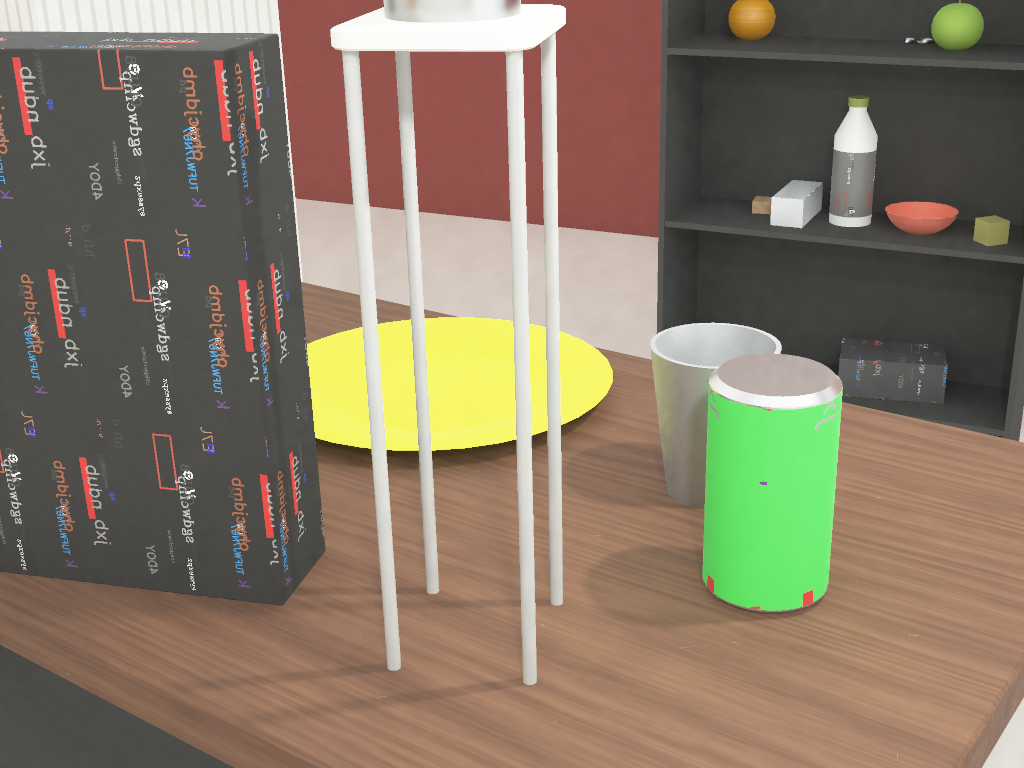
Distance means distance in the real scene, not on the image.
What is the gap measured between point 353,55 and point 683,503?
0.373 metres

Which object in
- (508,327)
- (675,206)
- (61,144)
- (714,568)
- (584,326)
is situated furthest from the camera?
(584,326)

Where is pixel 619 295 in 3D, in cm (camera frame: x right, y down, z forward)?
(28.4, -23.4, 347.5)

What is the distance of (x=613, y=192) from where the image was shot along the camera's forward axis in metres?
3.987

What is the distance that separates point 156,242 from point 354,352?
39.1cm

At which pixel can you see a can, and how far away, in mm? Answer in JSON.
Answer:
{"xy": [770, 481], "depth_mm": 645}

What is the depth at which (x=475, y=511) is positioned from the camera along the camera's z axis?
0.792m

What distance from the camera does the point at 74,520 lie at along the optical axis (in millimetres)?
711

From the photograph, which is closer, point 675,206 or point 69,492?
point 69,492

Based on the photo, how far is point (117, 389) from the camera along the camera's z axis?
0.672m

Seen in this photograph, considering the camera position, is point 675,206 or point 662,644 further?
point 675,206

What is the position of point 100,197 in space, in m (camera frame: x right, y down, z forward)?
(-0.198, -0.090, 0.632)

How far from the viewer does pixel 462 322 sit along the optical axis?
41.94 inches

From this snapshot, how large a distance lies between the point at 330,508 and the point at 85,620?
165 mm

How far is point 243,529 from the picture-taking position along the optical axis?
2.248 ft

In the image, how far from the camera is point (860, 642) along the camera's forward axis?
0.653 meters

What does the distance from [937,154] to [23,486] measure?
1665mm

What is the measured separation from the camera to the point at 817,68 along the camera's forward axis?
2.071m
